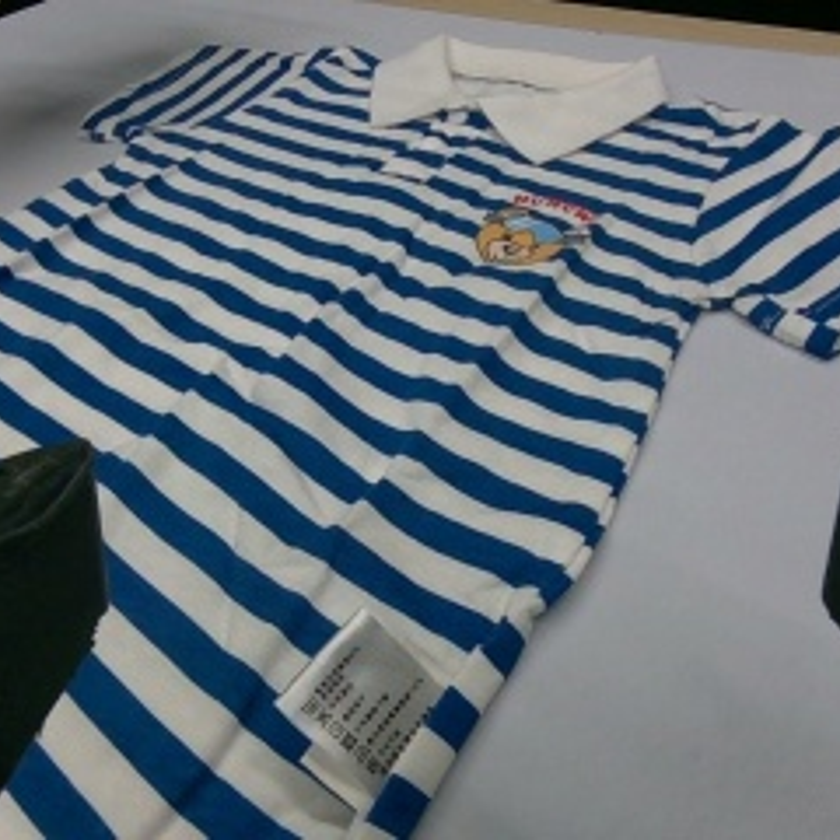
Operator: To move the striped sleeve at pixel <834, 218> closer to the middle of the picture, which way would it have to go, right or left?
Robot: left
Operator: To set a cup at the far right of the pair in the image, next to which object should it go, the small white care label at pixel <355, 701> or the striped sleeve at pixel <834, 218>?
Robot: the striped sleeve
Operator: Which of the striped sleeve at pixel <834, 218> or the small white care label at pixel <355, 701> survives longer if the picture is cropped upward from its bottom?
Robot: the striped sleeve
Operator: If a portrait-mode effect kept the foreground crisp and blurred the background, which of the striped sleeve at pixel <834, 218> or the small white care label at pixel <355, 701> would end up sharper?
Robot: the small white care label
